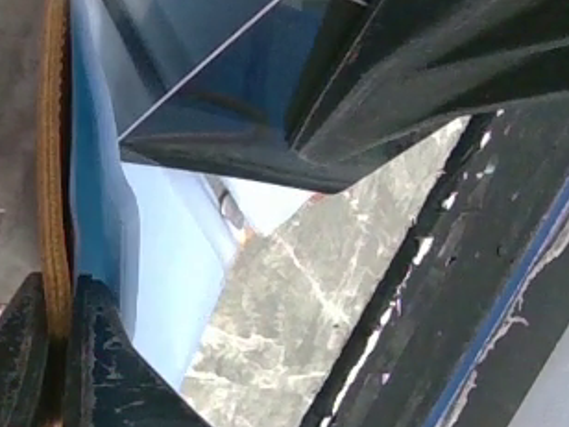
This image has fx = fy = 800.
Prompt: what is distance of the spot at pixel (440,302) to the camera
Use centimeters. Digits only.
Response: 30.0

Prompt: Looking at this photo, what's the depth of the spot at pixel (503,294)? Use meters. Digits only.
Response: 0.322

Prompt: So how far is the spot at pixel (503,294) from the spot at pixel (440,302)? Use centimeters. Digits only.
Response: 3.4

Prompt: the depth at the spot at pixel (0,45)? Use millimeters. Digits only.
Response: 154

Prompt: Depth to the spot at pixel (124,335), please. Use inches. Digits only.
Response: 4.3

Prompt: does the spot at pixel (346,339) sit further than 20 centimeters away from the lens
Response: yes

